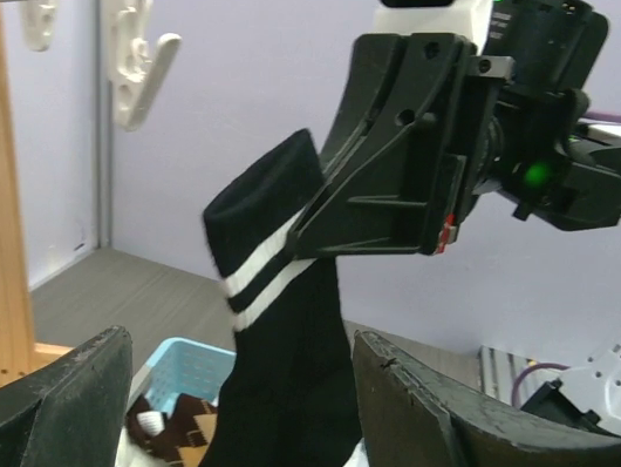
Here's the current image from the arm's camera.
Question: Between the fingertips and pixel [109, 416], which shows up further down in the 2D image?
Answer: pixel [109, 416]

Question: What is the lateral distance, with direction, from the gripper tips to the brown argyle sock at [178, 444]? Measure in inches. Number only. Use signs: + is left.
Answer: 2.7

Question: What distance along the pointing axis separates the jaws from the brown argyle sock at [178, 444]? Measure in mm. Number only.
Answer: 117

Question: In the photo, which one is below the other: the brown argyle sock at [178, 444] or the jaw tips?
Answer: the brown argyle sock at [178, 444]

